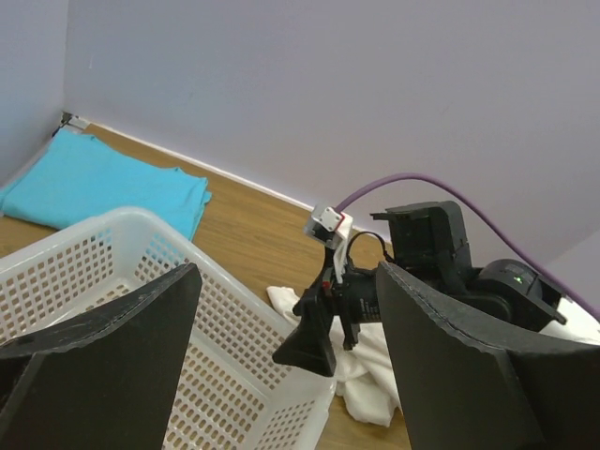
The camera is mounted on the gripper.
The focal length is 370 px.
> Is the spot at (109, 101) less than 1 meter away from where the picture was taken? Format: JSON
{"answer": true}
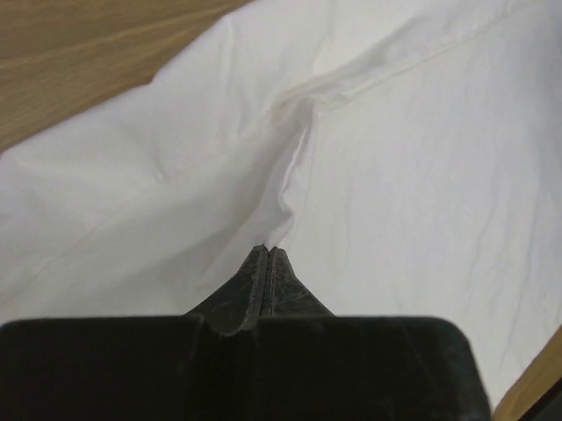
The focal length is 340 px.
> Is the spot at (534, 372) less than 0.2 meters away from where the picture was taken? Format: JSON
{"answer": false}
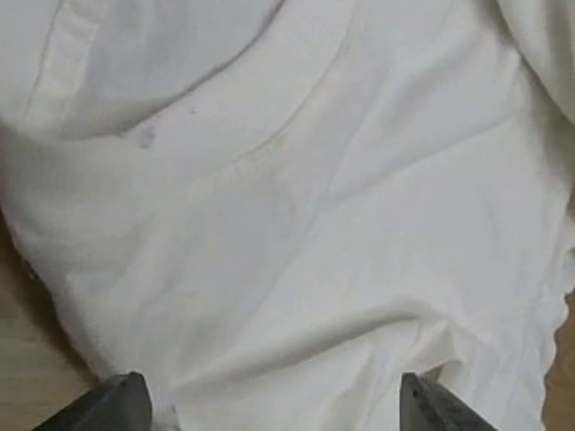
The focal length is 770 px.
> Is the spot at (258, 387) less than 0.31 meters away from where the picture was taken? Format: JSON
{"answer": true}
